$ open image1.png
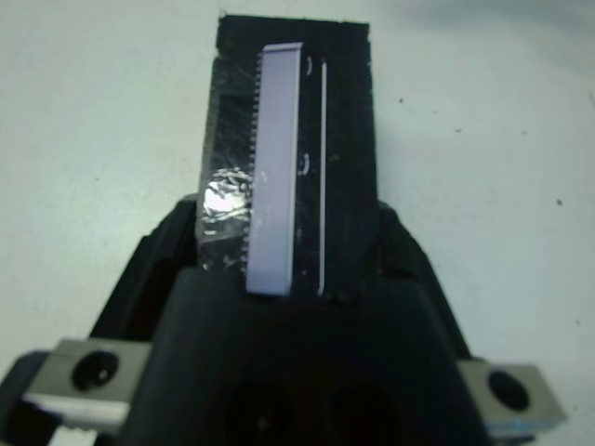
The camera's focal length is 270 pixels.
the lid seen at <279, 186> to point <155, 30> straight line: 14.5 centimetres
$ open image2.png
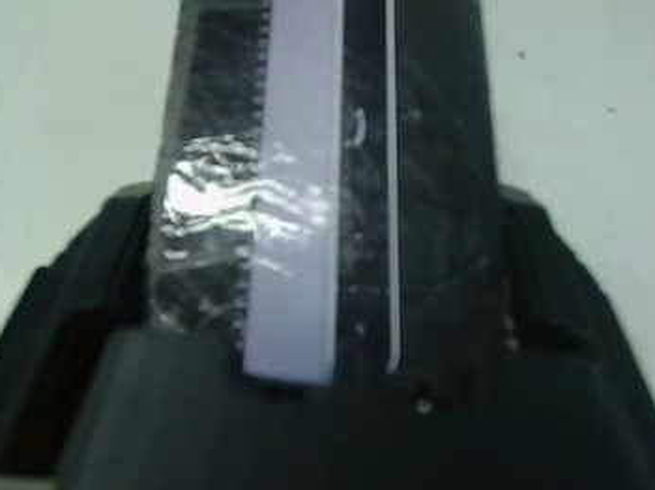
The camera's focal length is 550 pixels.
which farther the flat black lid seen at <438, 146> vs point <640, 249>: point <640, 249>
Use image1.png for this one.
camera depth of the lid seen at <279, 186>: 8.8 centimetres
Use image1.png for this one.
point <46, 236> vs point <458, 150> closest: point <46, 236>
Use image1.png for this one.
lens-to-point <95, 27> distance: 15.8 centimetres
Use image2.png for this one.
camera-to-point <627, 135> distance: 16.0 centimetres
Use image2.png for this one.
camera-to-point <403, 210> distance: 8.9 centimetres
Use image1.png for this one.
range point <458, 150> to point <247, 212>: 12.7 centimetres
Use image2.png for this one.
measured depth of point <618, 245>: 14.0 centimetres
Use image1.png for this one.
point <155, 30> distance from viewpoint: 16.0 centimetres
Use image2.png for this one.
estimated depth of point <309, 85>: 9.7 centimetres
